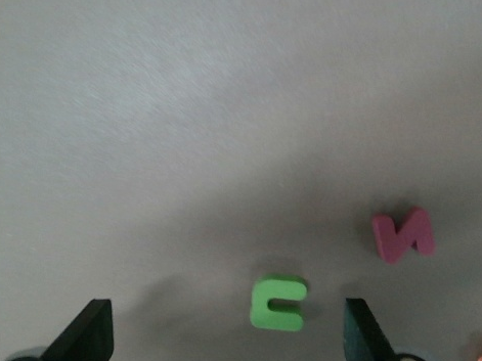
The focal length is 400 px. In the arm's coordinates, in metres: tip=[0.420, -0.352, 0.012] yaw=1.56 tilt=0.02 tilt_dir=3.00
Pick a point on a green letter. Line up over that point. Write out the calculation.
Green letter: pixel (262, 305)
Spot straight below the gripper: (231, 287)
Gap right in the picture ≈ 0.014 m
Gap up in the picture ≈ -0.006 m
Picture right, in the arm's axes = (cos(yaw), sin(yaw)) = (cos(1.56), sin(1.56)) = (0.011, 1.000)
Picture up, in the arm's axes = (-sin(yaw), cos(yaw)) = (-1.000, 0.011)
Move = gap right · picture right + gap up · picture up = 0.014 · (0.011, 1.000) + (-0.006) · (-1.000, 0.011) = (0.006, 0.014) m
Goal = tip + move = (0.420, -0.352) + (0.006, 0.014) = (0.426, -0.338) m
Length of the move = √(0.006² + 0.014²) = 0.015 m
Lined up before moving (within 0.02 m)? 0.015 < 0.02, so yes
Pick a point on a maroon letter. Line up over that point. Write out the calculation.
Maroon letter: pixel (403, 235)
Spot straight below the gripper: (231, 287)
Gap right in the picture ≈ 0.079 m
Gap up in the picture ≈ 0.025 m
Picture right, in the arm's axes = (cos(yaw), sin(yaw)) = (cos(1.56), sin(1.56)) = (0.011, 1.000)
Picture up, in the arm's axes = (-sin(yaw), cos(yaw)) = (-1.000, 0.011)
Move = gap right · picture right + gap up · picture up = 0.079 · (0.011, 1.000) + 0.025 · (-1.000, 0.011) = (-0.024, 0.079) m
Goal = tip + move = (0.420, -0.352) + (-0.024, 0.079) = (0.396, -0.273) m
Length of the move = √((-0.024)² + 0.079²) = 0.083 m
Lined up before moving (within 0.02 m)? 0.083 ≥ 0.02, so no
